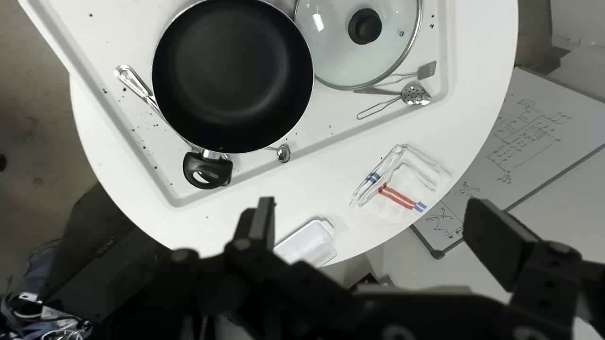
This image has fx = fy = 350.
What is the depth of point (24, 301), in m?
1.221
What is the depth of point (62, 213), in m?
1.450
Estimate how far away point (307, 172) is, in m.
0.780
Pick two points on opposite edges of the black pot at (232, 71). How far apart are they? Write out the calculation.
True span ≈ 25.1 cm
Edges: (170, 126), (293, 22)
Span in the image = √((293 - 170)² + (126 - 22)²) = 161 px
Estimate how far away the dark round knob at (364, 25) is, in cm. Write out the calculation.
True span ≈ 5.6 cm
Edges: (349, 32), (380, 20)
Span in the image = √((380 - 349)² + (32 - 20)²) = 33 px
Depth = focal length × true span / span in the image = 350 × 5.6 / 33 = 59.4 cm
